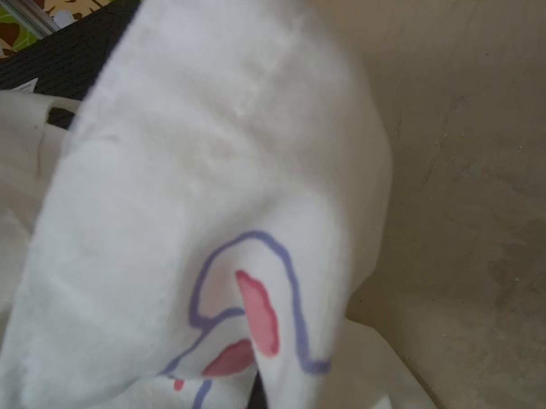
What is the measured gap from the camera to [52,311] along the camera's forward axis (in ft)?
0.226

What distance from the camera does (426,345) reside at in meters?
0.234

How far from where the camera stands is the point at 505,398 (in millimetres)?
208

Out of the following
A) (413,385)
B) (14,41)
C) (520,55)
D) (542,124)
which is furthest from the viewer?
(14,41)

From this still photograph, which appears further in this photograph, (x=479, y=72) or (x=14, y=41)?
(x=14, y=41)

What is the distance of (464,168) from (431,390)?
0.573 ft

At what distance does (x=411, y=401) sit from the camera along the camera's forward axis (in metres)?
0.215

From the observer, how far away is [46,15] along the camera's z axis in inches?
26.00

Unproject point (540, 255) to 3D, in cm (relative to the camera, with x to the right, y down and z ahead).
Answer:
(20.3, 3.6, 23.1)

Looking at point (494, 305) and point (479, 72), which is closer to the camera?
point (494, 305)

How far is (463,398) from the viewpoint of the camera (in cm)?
21.5

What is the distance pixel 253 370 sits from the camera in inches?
4.53

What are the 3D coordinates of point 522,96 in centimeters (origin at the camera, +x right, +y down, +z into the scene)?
(22.8, -9.3, 28.0)

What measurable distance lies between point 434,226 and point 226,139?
256 mm

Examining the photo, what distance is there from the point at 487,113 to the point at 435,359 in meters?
0.212

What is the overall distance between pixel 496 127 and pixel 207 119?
31.1 centimetres

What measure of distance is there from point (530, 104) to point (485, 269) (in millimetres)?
151

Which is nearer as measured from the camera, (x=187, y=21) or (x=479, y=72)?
(x=187, y=21)

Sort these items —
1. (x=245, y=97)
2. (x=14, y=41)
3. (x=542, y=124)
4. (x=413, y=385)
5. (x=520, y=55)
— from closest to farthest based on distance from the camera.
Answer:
(x=245, y=97) < (x=413, y=385) < (x=542, y=124) < (x=520, y=55) < (x=14, y=41)

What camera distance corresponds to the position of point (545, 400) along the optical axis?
0.658 feet

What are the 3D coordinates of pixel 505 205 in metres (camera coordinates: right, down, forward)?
(0.192, 0.001, 0.251)

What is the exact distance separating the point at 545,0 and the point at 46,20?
86.4 centimetres

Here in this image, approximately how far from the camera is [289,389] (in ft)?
0.218
